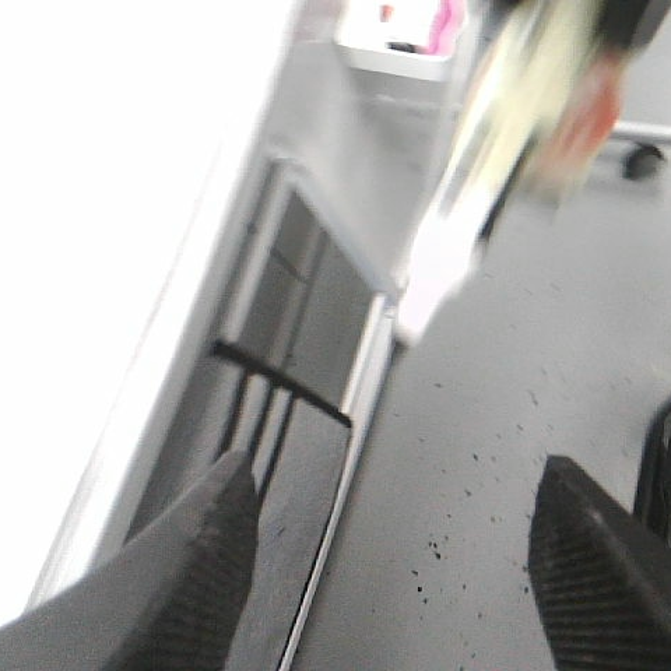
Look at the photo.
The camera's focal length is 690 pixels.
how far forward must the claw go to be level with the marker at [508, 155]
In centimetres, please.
2.9 cm

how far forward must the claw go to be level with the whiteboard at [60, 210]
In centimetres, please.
19.3 cm

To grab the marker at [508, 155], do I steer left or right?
right

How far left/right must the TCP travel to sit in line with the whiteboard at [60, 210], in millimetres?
left by 138 mm

